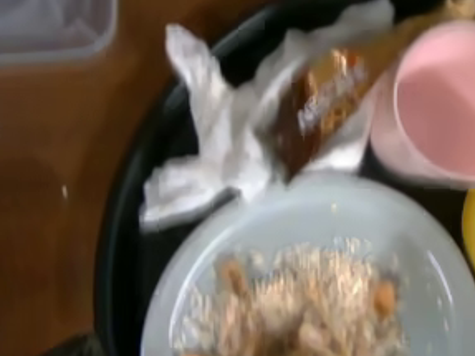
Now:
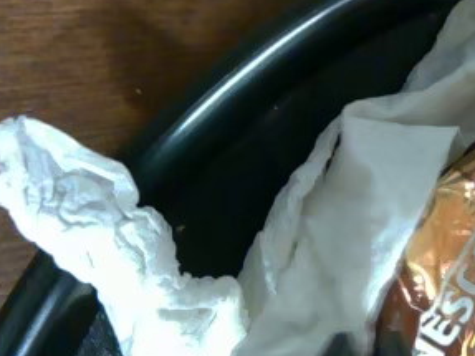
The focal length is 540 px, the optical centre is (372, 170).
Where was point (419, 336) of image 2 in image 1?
[307, 100]
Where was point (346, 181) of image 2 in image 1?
[284, 48]
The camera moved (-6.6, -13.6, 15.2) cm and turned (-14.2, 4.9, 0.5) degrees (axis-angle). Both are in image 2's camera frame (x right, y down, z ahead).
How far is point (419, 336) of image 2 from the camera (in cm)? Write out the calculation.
Same point in image 1: (307, 100)
Lens distortion: small
Without the rotation = (307, 100) rotated by (14.2, -4.9, -0.5) degrees = (252, -45)
Disparity in y = -45 - 336 = -381 px
Pixels from centre = -45 - 170 = -215 px
Depth = (focal length · move down - pixels from centre · move ahead) / disparity = (540 · (-13.6) - (-215) · 15.2) / (-381) = (-7344 - (-3268)) / (-381) = -4076 / (-381) = 10.7 cm
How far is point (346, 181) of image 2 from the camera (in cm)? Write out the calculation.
Same point in image 1: (284, 48)
Lens distortion: small
Without the rotation = (284, 48) rotated by (14.2, -4.9, -0.5) degrees = (223, -107)
Disparity in y = -107 - 181 = -288 px
Pixels from centre = -107 - 170 = -277 px
Depth = (focal length · move down - pixels from centre · move ahead) / disparity = (540 · (-13.6) - (-277) · 15.2) / (-288) = (-7344 - (-4210.4)) / (-288) = -3133.6 / (-288) = 10.9 cm
